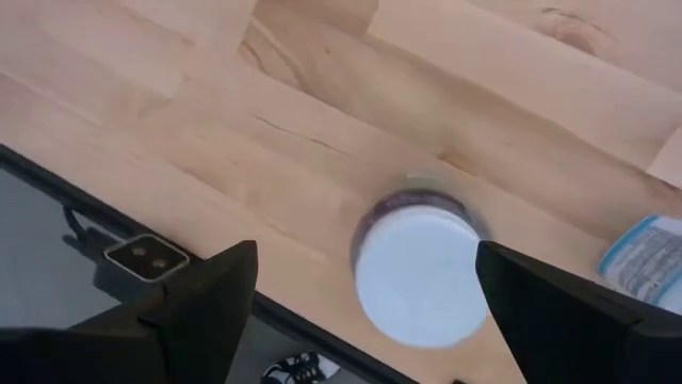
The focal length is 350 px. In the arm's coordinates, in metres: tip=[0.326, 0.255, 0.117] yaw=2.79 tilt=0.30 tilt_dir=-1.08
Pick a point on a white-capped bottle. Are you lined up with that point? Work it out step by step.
White-capped bottle: pixel (418, 272)
Going straight down, the gripper lands at: (378, 236)
Gap right in the image ≈ 0.015 m
Gap up in the image ≈ -0.013 m
Image right, in the arm's axes = (cos(yaw), sin(yaw)) = (cos(2.79), sin(2.79)) = (-0.939, 0.344)
Image up, in the arm's axes = (-sin(yaw), cos(yaw)) = (-0.344, -0.939)
Move = gap right × image right + gap up × image up = 0.015 × (-0.939, 0.344) + (-0.013) × (-0.344, -0.939) = (-0.010, 0.017) m
Target = tip + move = (0.326, 0.255) + (-0.010, 0.017) = (0.316, 0.272) m
Distance to move = √((-0.010)² + 0.017²) = 0.01972 m
Lined up (within 0.02 m)? 0.01972 < 0.02, so yes
